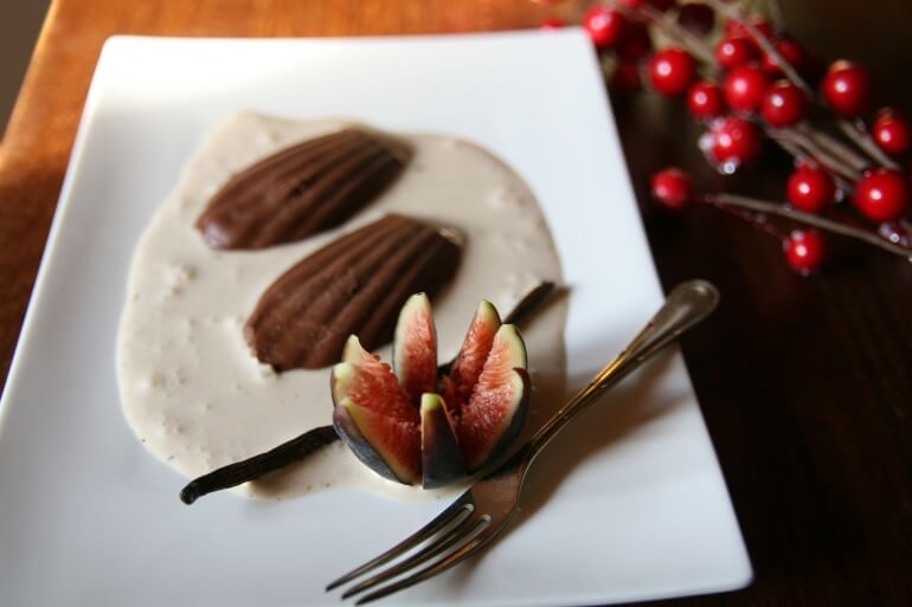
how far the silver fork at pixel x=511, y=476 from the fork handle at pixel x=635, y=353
The distance separating the silver fork at pixel x=511, y=476 and the fork handle at pixel x=635, y=353 is roughly 57 millimetres.
